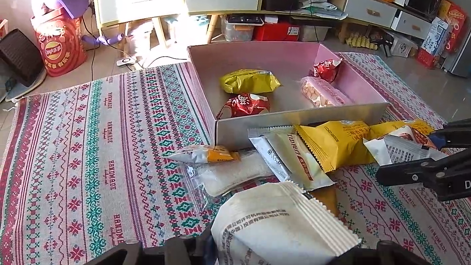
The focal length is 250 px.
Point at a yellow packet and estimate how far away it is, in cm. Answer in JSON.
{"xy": [243, 80], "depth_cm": 31.0}
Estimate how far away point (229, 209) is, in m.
0.111
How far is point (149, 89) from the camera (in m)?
0.336
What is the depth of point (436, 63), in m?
1.628
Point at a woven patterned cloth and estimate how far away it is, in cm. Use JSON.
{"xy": [89, 180], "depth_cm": 22.2}
